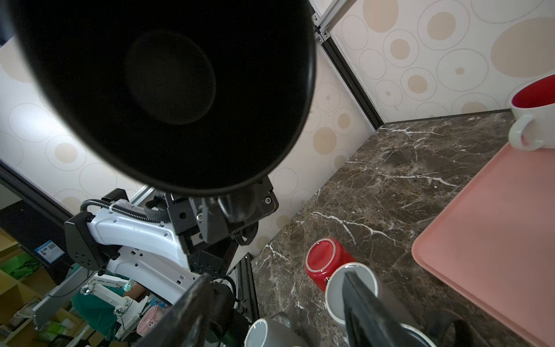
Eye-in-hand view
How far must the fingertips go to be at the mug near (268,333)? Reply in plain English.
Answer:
The mug near (268,333) is 28.7 cm away.
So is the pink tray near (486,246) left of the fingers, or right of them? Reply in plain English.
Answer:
Right, as far as I can tell.
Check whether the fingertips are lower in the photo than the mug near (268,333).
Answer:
No.
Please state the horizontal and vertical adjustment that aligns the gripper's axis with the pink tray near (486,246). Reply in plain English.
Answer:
The in-plane displacement from the gripper axis to the pink tray near (486,246) amounts to 30.2 cm right and 12.7 cm down.
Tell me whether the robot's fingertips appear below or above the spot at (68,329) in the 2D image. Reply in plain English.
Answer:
The robot's fingertips appear above the spot at (68,329) in the 2D image.
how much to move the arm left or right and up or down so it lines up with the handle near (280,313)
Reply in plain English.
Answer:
Move the gripper 0.9 cm right and 33.6 cm down.
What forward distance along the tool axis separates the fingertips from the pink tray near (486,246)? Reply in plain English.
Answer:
13.8 cm more.
